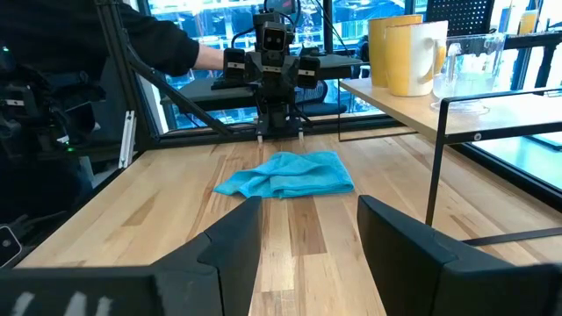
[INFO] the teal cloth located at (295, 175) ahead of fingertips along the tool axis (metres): 0.37
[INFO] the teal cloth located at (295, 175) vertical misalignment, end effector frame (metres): down by 0.15
